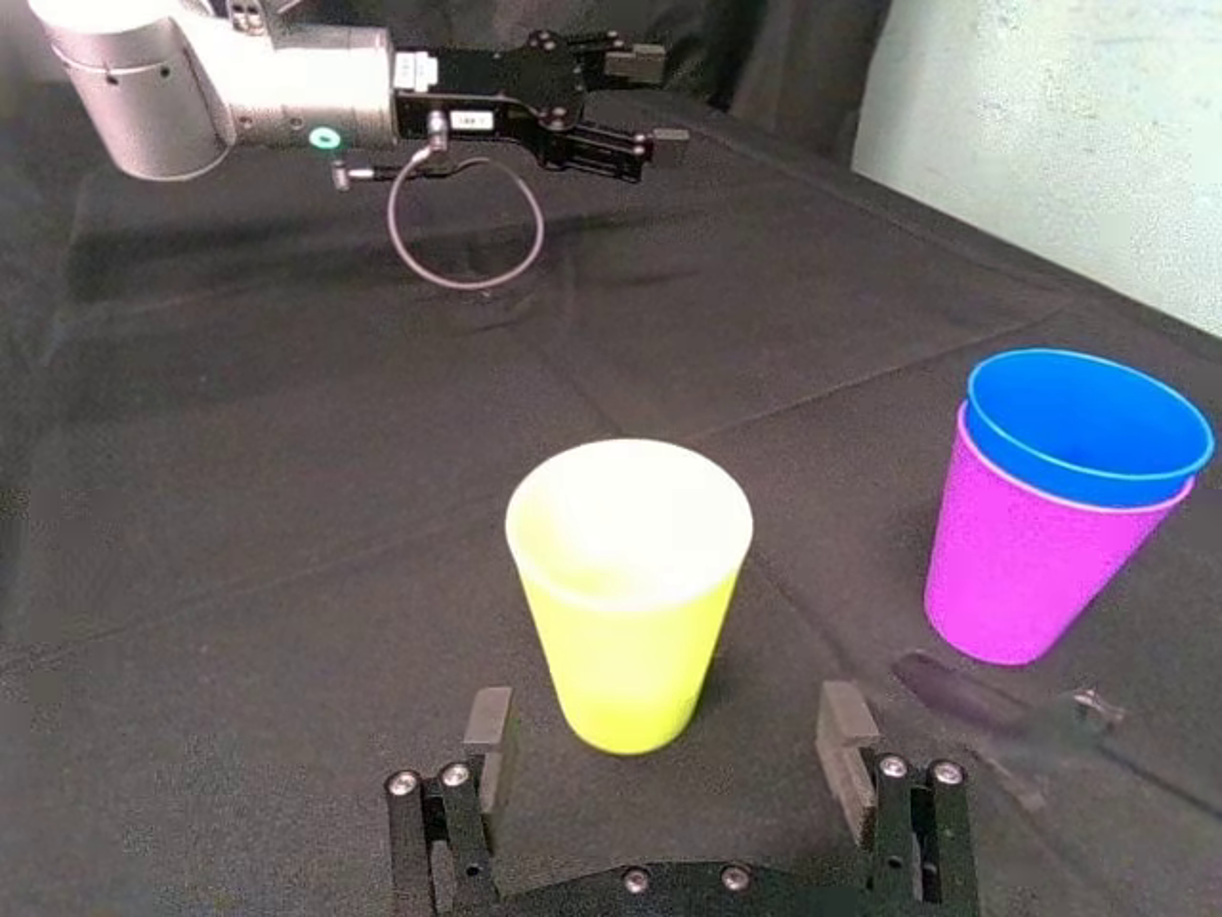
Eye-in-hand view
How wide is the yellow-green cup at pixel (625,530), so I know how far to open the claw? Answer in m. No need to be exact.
0.06 m
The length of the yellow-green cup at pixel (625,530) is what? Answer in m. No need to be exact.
0.09 m
